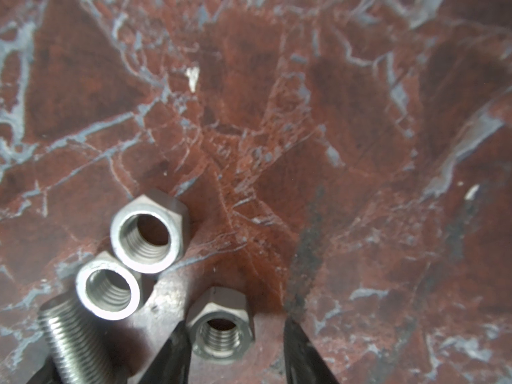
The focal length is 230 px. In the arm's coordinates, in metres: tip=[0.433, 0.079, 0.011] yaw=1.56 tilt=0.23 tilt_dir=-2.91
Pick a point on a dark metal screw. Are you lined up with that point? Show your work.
Dark metal screw: at (78, 351)
Where the gripper would land: (231, 332)
Offset right in the image ≈ -0.058 m
Offset up in the image ≈ 0.000 m
Image right, in the arm's axes = (cos(yaw), sin(yaw)) = (cos(1.56), sin(1.56)) = (0.011, 1.000)
Image up, in the arm's axes = (-sin(yaw), cos(yaw)) = (-1.000, 0.011)
Move = offset right * image right + offset up * image up = -0.058 * (0.011, 1.000) + 0.000 * (-1.000, 0.011) = (-0.001, -0.058) m
Target = tip + move = (0.433, 0.079) + (-0.001, -0.058) = (0.432, 0.021) m
Distance to move = sqrt((-0.001)^2 + (-0.058)^2) = 0.058 m
Lined up (within 0.02 m)? 0.058 >= 0.02, so no
